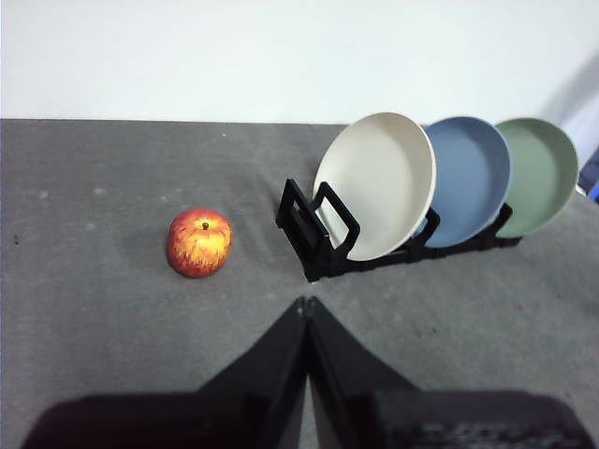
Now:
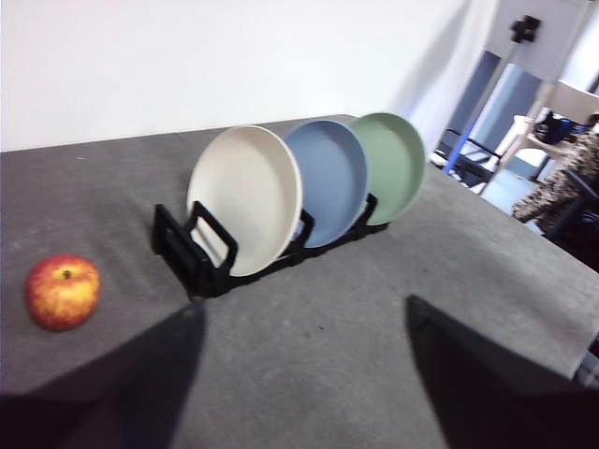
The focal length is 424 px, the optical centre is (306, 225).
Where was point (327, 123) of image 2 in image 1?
[470, 120]
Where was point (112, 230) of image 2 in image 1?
[244, 200]
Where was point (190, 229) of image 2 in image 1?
[315, 207]
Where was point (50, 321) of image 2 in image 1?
[185, 265]
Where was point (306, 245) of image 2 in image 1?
[427, 244]
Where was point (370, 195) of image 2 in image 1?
[504, 205]
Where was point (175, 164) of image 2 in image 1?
[305, 151]
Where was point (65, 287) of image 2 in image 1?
[202, 236]
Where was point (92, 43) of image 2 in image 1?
[251, 29]
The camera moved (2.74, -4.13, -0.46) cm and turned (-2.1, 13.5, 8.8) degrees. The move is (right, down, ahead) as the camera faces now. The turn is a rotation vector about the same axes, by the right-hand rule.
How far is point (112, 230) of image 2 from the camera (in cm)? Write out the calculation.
Same point in image 1: (244, 200)
Lens distortion: small
Corrected for the turn = (244, 200) rotated by (2.1, -13.5, -8.8) degrees = (132, 201)
Parallax in y = 201 − 230 = -29 px
Pixels from centre = 201 − 225 = -24 px
Depth = (focal length × move down − pixels from centre × move ahead) ÷ parallax = (424 × (-4.13) − (-24) × (-0.46)) ÷ (-29) = (-1751.12 − 11.04) ÷ (-29) = -1762.16 ÷ (-29) = 60.8 cm
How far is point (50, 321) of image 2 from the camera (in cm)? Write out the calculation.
Same point in image 1: (185, 265)
Lens distortion: small
Corrected for the turn = (185, 265) rotated by (2.1, -13.5, -8.8) degrees = (75, 281)
Parallax in y = 281 − 321 = -40 px
Pixels from centre = 281 − 225 = 56 px
Depth = (focal length × move down − pixels from centre × move ahead) ÷ parallax = (424 × (-4.13) − 56 × (-0.46)) ÷ (-40) = (-1751.12 − (-25.76)) ÷ (-40) = -1725.36 ÷ (-40) = 43.1 cm
